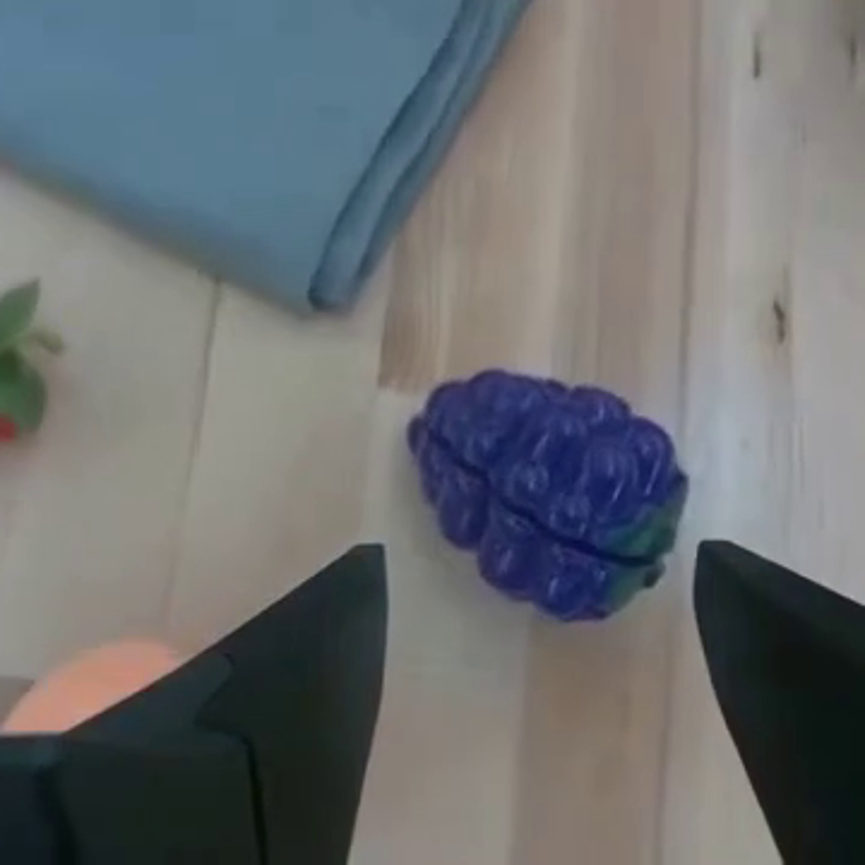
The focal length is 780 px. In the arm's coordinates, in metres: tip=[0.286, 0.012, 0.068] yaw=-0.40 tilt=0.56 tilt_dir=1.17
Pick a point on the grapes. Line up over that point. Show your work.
Grapes: pixel (544, 491)
Going straight down, the gripper lands at: (521, 577)
Gap right in the image ≈ 0.004 m
Gap up in the image ≈ 0.016 m
Image right, in the arm's axes = (cos(yaw), sin(yaw)) = (cos(-0.40), sin(-0.40)) = (0.921, -0.389)
Image up, in the arm's axes = (-sin(yaw), cos(yaw)) = (0.389, 0.921)
Move = gap right × image right + gap up × image up = 0.004 × (0.921, -0.389) + 0.016 × (0.389, 0.921) = (0.010, 0.013) m
Target = tip + move = (0.286, 0.012) + (0.010, 0.013) = (0.296, 0.025) m
Distance to move = √(0.010² + 0.013²) = 0.016 m
Lined up to begin with (within 0.02 m)? 0.016 < 0.02, so yes
